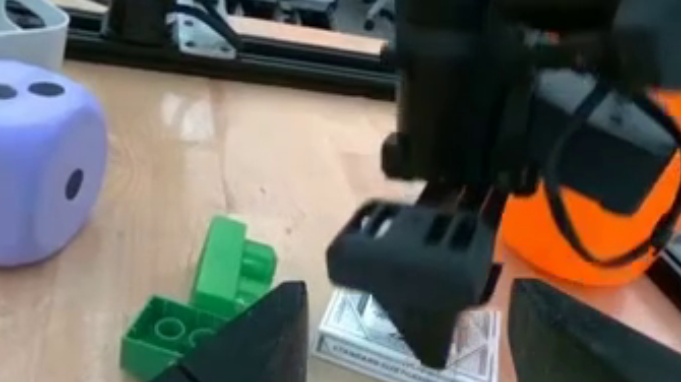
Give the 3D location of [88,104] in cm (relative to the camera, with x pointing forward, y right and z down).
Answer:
(33.6, -12.9, -4.4)

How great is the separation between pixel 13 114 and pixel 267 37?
0.381 metres

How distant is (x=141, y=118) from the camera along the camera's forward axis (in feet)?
1.619

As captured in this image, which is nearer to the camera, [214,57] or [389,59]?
[389,59]

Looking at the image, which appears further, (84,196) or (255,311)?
(84,196)

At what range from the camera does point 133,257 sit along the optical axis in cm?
36.0

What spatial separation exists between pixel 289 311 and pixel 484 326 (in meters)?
0.280

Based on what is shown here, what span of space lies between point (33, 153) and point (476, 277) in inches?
8.26

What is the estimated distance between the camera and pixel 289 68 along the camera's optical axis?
607mm

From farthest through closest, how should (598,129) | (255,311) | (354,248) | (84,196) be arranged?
(84,196) → (598,129) → (354,248) → (255,311)

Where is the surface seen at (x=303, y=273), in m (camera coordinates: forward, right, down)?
(0.384, -0.021, 0.048)

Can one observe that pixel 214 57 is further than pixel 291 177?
Yes

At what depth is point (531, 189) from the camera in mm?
274

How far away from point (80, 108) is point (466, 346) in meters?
0.229

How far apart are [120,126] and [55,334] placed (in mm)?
211

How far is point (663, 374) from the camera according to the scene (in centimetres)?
7.0

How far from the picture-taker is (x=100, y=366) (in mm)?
293

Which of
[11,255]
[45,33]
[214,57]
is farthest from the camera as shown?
[214,57]

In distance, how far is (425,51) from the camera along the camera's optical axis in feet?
0.819

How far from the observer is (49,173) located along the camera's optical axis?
1.024ft

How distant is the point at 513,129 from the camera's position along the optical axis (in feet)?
0.854

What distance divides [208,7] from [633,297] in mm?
422

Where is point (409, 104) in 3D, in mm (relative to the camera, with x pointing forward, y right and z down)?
(266, 28, -35)
